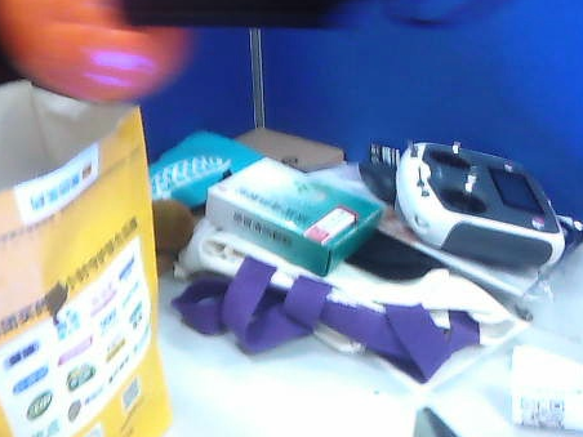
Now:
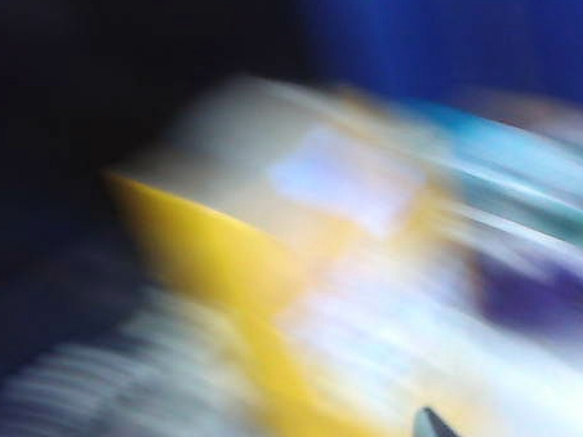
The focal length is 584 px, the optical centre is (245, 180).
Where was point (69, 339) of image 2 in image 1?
out of view
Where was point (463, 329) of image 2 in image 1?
[202, 345]
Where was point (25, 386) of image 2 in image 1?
out of view
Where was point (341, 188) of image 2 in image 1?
[67, 190]
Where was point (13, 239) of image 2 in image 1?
out of view
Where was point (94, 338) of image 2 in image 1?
out of view
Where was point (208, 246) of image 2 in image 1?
out of view
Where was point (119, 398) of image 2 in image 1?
out of view
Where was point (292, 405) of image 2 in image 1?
out of view
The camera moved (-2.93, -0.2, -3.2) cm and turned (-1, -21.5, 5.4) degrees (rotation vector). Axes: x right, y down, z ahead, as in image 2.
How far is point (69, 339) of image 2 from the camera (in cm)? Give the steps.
Same point in image 1: out of view, so can't triangulate
Depth by eye ≈ 60.7 cm
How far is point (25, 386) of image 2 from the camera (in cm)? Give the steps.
Same point in image 1: out of view, so can't triangulate
Depth by eye ≈ 60.3 cm
